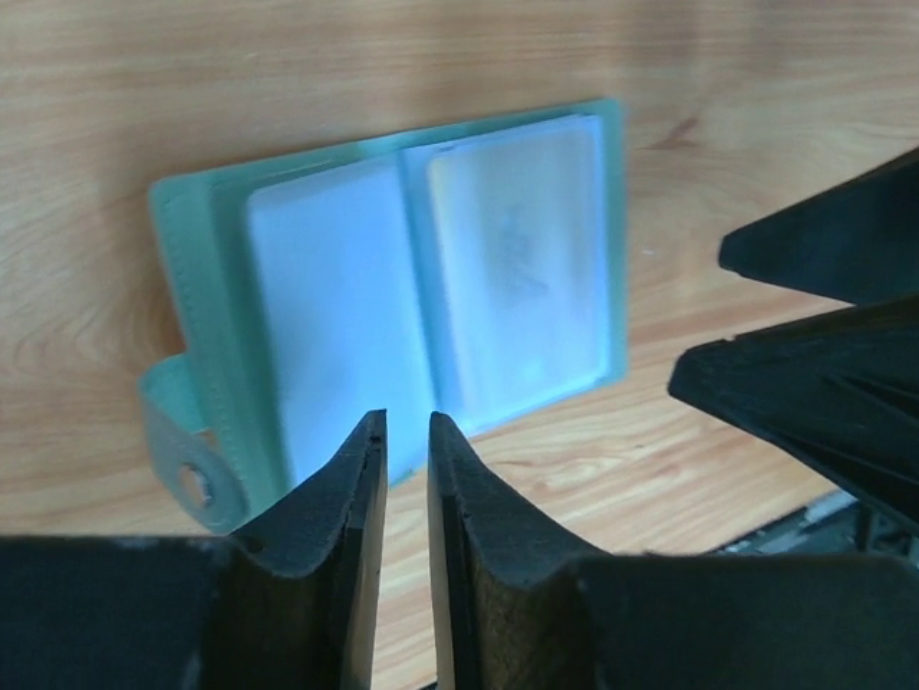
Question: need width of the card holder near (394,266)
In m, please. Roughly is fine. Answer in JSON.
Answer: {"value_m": 0.10}

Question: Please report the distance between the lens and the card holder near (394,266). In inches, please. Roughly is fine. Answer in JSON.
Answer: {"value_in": 7}

